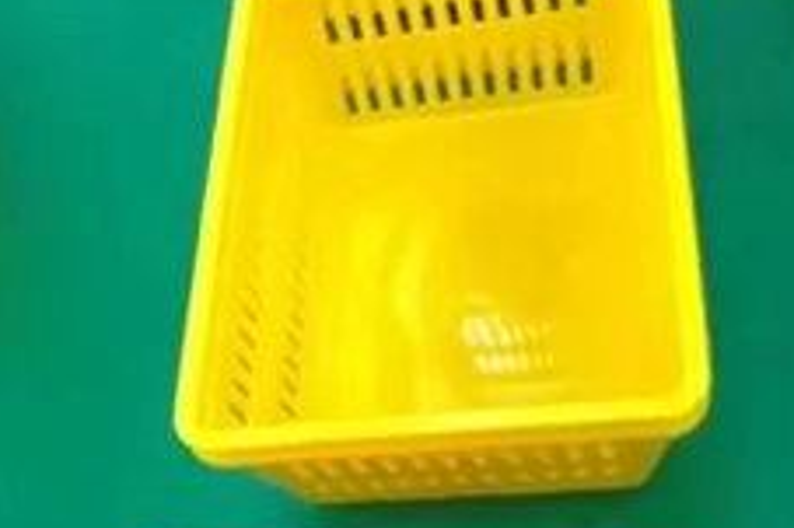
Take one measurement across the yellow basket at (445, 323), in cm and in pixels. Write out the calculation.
True span ≈ 11.4 cm
Opposite edges: (204, 226), (689, 191)
Span in the image = √((689 - 204)² + (226 - 191)²) = 486 px
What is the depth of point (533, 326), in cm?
31.8
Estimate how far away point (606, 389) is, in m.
0.302
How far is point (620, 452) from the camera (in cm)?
26.3
